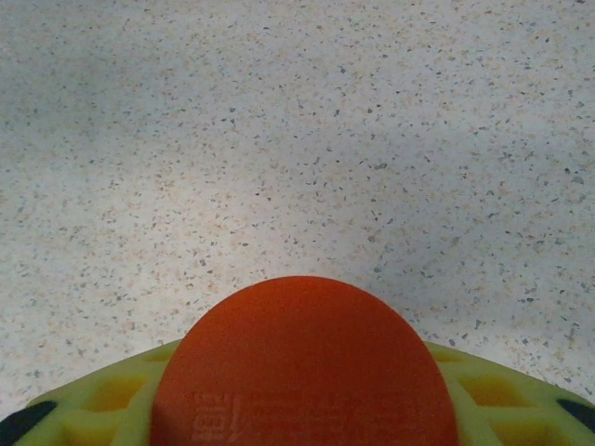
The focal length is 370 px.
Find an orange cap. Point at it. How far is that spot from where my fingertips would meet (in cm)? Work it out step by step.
Where the fingertips would meet: pixel (304, 361), depth: about 9.3 cm
Orange cap: pixel (300, 361), depth: about 6.0 cm
Ahead = object depth - fingertip depth = 6.0 - 9.3 = -3.3 cm
Right of the fingertips: about -0.1 cm
Down from the fingertips: about -1.2 cm
Distance = sqrt(ahead^2 + right^2 + down^2) = sqrt((-3.3)^2 + (-0.1)^2 + (-1.2)^2) = 3.5 cm
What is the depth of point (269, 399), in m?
0.06
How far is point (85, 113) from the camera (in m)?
0.28
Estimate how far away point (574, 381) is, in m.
0.16
